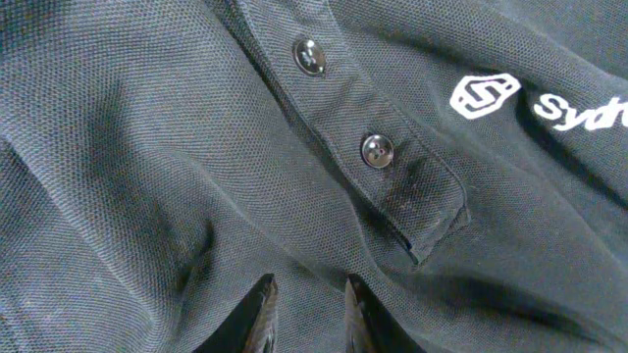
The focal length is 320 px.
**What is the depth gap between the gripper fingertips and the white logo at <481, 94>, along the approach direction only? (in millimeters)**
51 millimeters

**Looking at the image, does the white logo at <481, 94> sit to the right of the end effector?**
Yes

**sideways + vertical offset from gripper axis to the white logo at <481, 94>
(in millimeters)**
64 millimeters right, 48 millimeters up

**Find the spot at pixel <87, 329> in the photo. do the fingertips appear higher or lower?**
Higher

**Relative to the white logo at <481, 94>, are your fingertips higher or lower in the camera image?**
Lower

